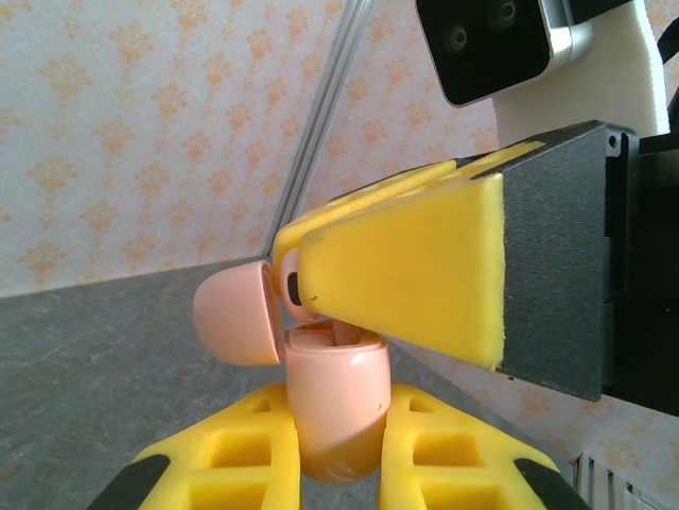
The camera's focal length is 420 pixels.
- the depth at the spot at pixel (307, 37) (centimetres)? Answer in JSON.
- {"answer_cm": 76.9}
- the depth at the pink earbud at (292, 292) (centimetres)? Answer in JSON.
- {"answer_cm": 8.4}
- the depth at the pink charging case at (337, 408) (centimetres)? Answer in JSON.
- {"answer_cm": 7.1}
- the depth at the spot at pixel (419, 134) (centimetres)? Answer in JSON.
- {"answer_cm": 79.2}
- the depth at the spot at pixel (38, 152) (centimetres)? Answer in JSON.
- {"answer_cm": 51.3}
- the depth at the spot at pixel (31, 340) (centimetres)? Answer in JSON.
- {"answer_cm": 48.8}
